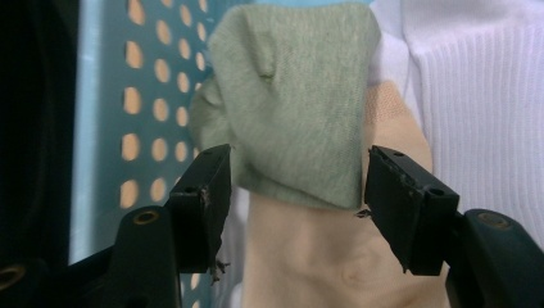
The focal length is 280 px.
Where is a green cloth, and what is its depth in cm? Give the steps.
Position in the image: (291, 102)
Opposite edges: (200, 88), (362, 108)
Size in pixels = √((362 - 200)² + (108 - 88)²) = 163 px
Actual size ≈ 7.1 cm
Depth = focal length × actual size / size in pixels = 280 × 7.1 / 163 = 12.2 cm
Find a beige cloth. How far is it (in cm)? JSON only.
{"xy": [308, 250], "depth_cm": 12.4}
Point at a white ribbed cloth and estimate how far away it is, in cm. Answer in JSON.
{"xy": [474, 96], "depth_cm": 12.9}
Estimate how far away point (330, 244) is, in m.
0.124
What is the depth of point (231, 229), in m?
0.142
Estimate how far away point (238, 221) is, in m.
0.138
